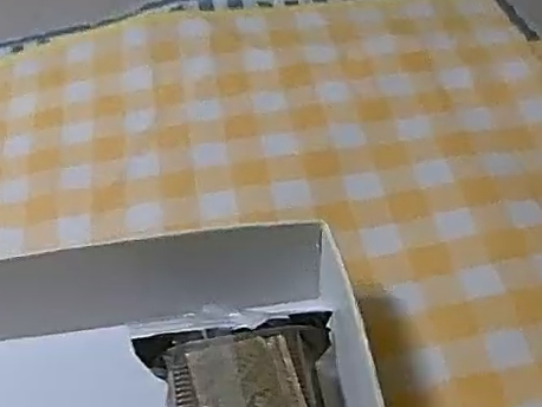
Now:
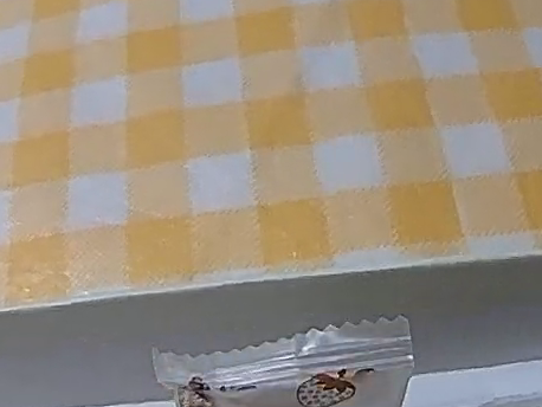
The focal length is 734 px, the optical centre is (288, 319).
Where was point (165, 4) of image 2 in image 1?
[54, 134]
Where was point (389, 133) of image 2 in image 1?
[169, 199]
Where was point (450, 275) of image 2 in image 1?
[159, 245]
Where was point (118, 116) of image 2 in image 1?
[21, 197]
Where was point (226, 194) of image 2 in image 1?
[75, 235]
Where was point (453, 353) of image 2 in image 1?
[179, 299]
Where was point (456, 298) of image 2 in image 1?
[168, 261]
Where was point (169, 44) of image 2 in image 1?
[54, 157]
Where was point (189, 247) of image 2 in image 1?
hidden
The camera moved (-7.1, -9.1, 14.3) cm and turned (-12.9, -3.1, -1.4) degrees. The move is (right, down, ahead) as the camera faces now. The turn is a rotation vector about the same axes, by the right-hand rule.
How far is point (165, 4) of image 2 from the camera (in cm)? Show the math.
Match in image 1: (54, 134)
Lens distortion: too large to triangulate
Estimated depth ≈ 24.6 cm
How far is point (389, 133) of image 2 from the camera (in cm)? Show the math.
Match in image 1: (169, 199)
Lens distortion: too large to triangulate
Estimated depth ≈ 21.7 cm
